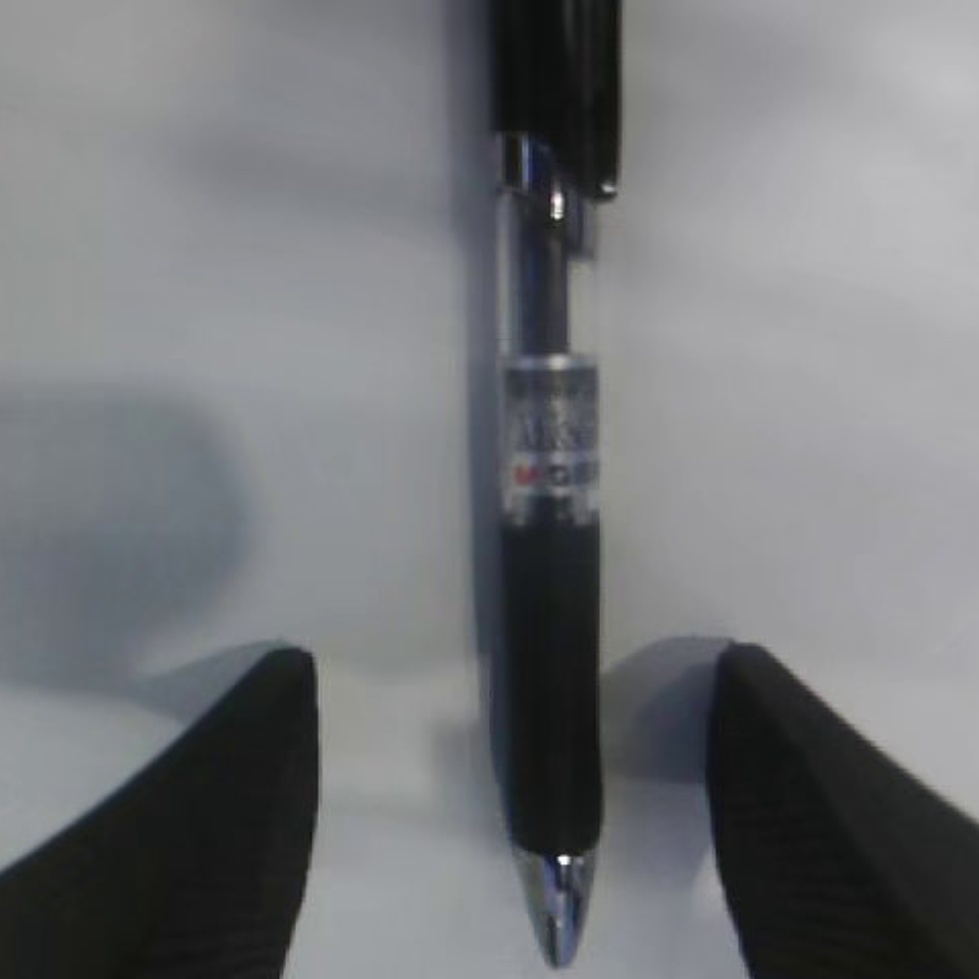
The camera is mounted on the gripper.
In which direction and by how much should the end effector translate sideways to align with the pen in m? Right by 0.004 meters.
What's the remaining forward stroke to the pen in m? Roughly 0.009 meters.
